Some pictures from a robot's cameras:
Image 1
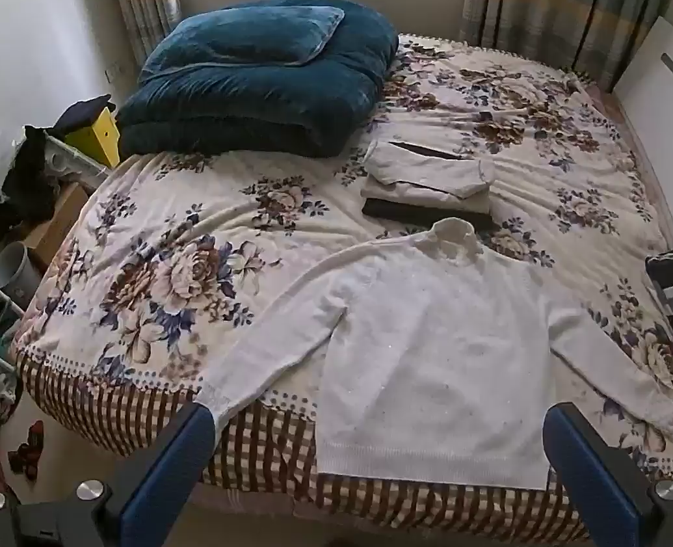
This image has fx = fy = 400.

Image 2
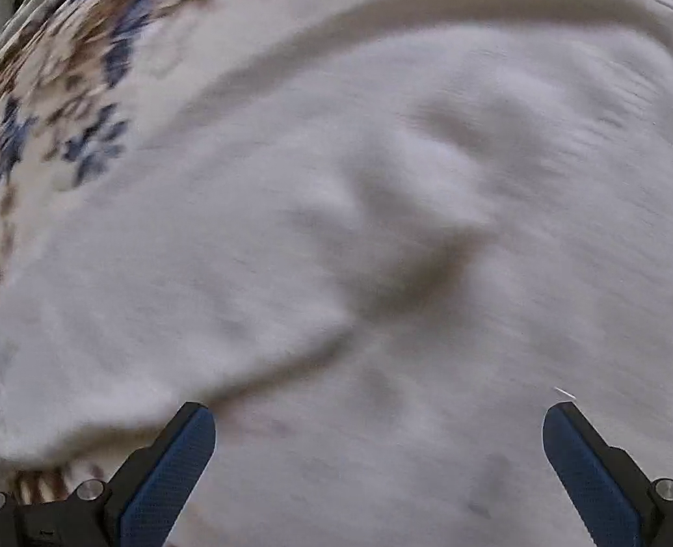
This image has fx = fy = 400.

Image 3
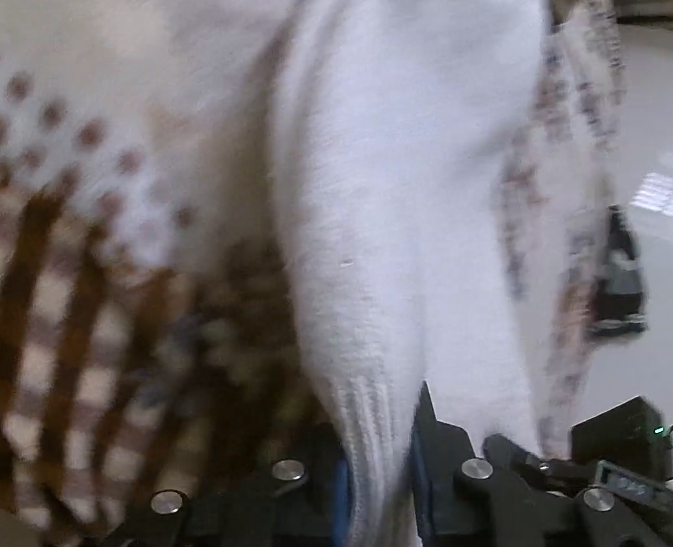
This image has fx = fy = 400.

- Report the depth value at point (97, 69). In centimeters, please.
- Roughly 11.7 centimeters.
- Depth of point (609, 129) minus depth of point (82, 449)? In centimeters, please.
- Roughly 72.8 centimeters.
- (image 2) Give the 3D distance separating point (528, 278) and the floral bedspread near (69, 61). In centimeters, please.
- Roughly 44.2 centimeters.
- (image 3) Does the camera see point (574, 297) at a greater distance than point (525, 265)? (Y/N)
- Y.
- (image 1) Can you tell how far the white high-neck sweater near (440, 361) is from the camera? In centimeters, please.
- Roughly 77.0 centimeters.
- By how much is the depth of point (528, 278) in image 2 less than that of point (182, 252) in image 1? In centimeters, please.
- 82.6 centimeters.
